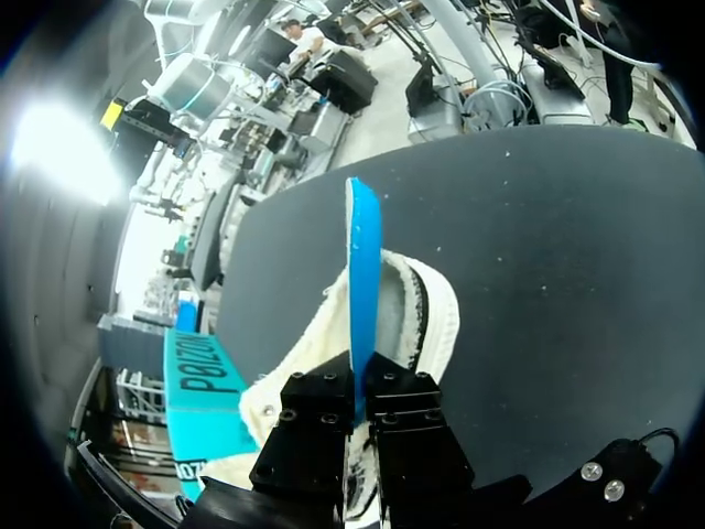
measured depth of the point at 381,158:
25.3cm
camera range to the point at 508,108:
59.9cm
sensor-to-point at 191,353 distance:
38.6cm
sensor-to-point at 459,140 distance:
18.3cm
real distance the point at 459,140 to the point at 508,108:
81.9cm
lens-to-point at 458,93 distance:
75.7cm
